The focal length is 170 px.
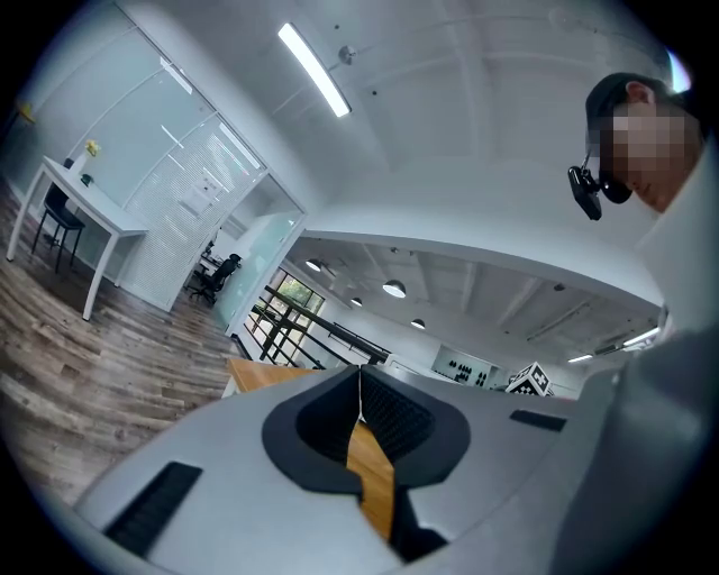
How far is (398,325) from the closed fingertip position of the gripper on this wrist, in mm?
6936

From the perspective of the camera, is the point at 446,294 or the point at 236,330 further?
the point at 446,294

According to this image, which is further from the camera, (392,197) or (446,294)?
(446,294)

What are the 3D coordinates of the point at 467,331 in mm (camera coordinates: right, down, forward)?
(4036, 1774, 5517)

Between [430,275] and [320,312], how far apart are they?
4342 mm

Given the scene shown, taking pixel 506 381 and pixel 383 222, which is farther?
pixel 506 381

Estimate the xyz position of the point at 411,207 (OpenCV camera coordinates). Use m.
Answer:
(0.661, -0.956, 1.955)

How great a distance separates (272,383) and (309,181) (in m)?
3.092

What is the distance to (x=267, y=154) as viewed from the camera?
1.966m

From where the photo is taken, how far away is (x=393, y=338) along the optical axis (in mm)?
6464

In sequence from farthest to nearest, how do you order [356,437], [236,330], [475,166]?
[236,330] > [475,166] > [356,437]

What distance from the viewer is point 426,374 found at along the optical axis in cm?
46.7

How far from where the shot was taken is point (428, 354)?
5741 mm

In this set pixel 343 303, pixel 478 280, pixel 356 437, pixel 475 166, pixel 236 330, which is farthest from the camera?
pixel 343 303

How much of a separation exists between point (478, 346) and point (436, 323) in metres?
1.751

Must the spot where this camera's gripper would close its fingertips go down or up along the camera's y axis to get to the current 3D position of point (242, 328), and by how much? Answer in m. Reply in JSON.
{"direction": "down", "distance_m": 0.703}

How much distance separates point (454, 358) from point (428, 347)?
1142mm

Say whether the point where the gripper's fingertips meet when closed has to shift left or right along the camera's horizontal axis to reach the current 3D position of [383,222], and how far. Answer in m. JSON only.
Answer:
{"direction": "right", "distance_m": 0.305}

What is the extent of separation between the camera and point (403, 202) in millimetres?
2062

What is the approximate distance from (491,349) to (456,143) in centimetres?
633.8

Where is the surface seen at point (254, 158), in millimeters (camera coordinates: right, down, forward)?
(-1461, -1762, 1843)

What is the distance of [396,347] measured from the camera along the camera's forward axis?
6283mm

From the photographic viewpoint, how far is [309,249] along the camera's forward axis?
5.979 meters

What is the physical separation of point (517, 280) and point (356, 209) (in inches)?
155.92

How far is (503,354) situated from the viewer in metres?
4.681

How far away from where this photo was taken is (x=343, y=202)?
274.5 centimetres

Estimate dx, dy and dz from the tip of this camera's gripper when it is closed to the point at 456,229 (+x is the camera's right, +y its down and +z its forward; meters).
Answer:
(0.979, -0.601, 1.418)
